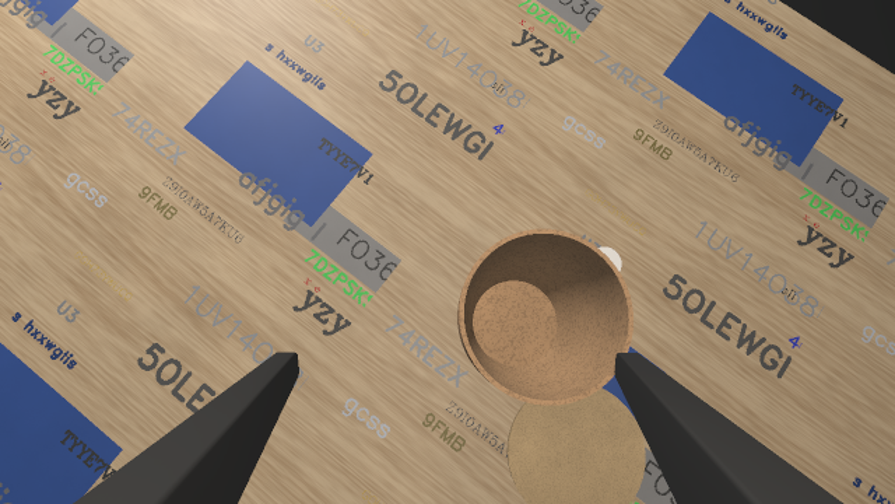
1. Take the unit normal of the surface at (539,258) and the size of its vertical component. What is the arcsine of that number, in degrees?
Roughly 7 deg
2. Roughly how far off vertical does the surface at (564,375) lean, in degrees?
Roughly 6 deg
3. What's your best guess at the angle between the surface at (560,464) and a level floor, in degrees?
Roughly 0 deg
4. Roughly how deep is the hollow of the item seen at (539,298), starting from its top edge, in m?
Roughly 0.094 m
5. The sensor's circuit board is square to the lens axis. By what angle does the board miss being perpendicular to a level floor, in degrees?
Roughly 79 deg
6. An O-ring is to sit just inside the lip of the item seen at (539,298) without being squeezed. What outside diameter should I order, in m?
Roughly 0.079 m
